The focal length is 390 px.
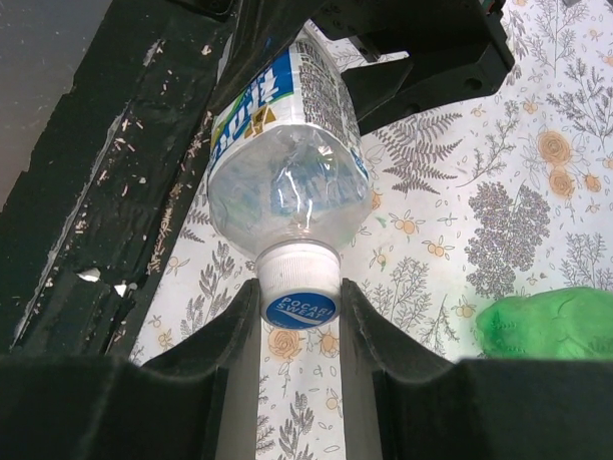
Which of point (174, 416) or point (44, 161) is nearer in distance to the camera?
point (174, 416)

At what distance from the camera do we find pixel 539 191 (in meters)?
0.407

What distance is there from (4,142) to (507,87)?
50.1 cm

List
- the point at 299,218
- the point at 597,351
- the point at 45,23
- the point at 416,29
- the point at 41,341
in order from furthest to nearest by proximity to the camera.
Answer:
the point at 45,23 > the point at 41,341 > the point at 597,351 > the point at 416,29 > the point at 299,218

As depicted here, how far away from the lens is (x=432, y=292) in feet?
1.185

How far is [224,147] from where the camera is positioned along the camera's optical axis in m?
0.167

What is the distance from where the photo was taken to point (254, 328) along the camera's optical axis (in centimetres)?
10.1

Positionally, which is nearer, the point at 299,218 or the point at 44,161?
the point at 299,218

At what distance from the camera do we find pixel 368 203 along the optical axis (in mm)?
170

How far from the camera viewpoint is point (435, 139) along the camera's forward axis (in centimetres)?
40.5

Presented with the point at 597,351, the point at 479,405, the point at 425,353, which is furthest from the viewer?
the point at 597,351

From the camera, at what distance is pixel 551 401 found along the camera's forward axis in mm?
31

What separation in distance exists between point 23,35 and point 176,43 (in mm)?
137

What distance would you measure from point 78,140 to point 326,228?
30.0cm

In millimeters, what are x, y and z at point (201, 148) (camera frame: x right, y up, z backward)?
(-99, 77, -374)

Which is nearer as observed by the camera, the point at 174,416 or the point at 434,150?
the point at 174,416

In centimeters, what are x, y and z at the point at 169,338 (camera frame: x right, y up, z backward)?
(-11.1, -8.8, -31.7)

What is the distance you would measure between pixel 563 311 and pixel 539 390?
279 millimetres

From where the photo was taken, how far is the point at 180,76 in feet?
1.262

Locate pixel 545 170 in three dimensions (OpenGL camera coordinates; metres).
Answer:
(0.254, 0.063, -0.415)

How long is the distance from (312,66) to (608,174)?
411 mm

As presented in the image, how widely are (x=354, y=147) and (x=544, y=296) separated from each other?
0.696ft

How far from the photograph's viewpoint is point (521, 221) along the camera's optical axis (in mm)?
395
